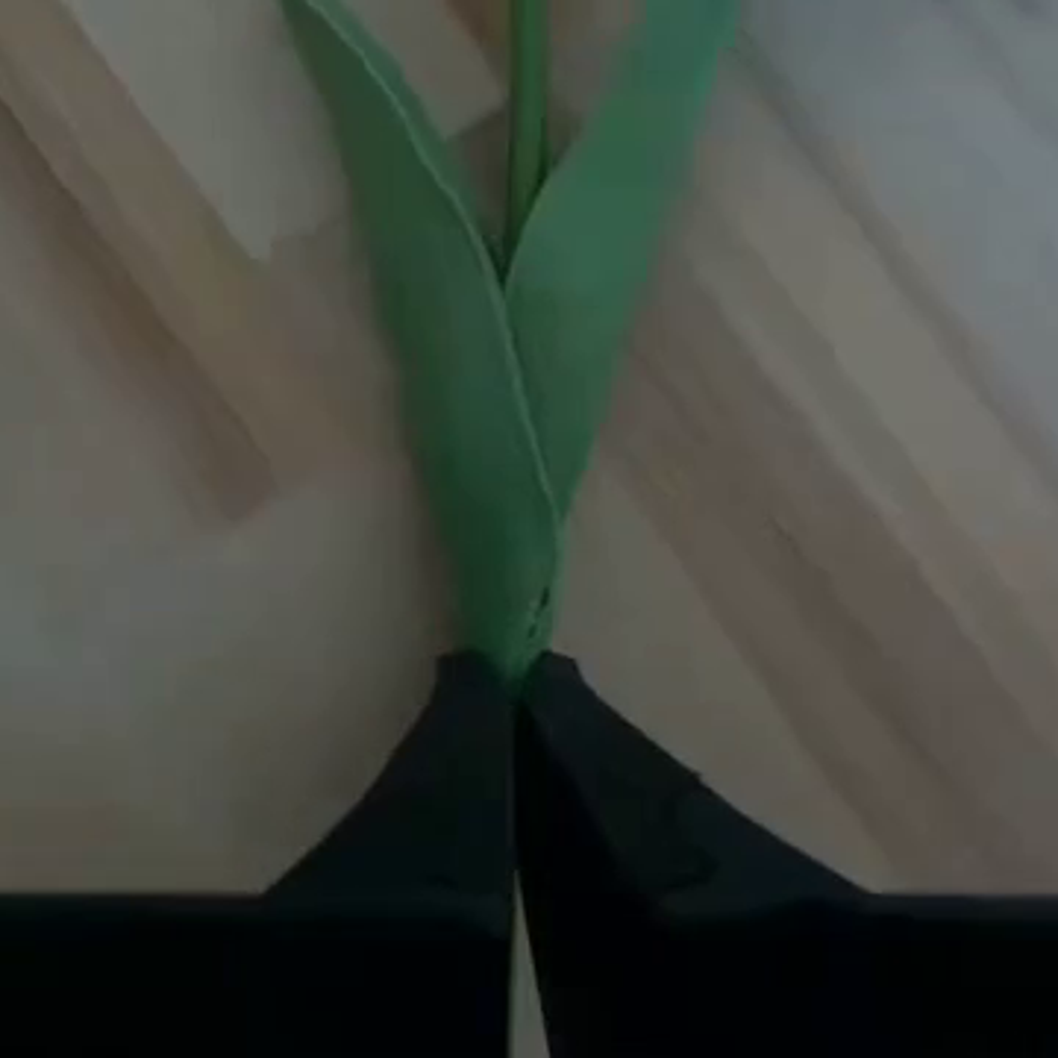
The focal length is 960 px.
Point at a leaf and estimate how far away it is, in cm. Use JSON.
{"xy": [433, 268], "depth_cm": 11.4}
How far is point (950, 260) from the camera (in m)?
0.125
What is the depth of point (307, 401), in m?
0.114
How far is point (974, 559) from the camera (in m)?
0.119
